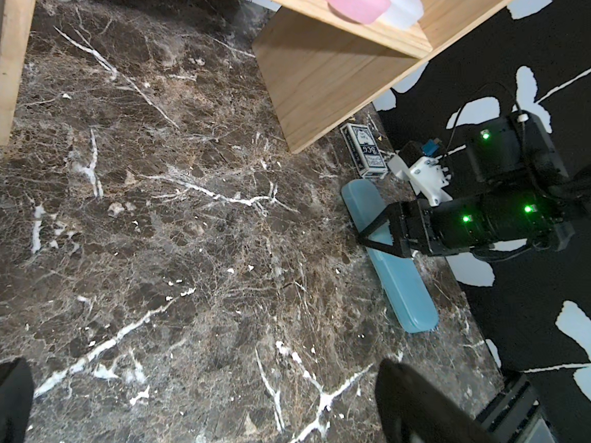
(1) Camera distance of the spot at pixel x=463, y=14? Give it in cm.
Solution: 37.1 cm or so.
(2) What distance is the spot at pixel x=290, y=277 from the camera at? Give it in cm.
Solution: 43.3 cm, roughly.
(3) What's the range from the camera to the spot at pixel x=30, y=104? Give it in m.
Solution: About 0.266 m from the camera.
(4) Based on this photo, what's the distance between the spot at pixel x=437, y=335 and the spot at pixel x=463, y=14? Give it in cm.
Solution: Estimated: 42.5 cm.
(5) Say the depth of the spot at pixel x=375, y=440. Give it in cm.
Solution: The spot at pixel x=375, y=440 sits about 44.0 cm away.
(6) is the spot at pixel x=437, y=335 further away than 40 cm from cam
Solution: yep
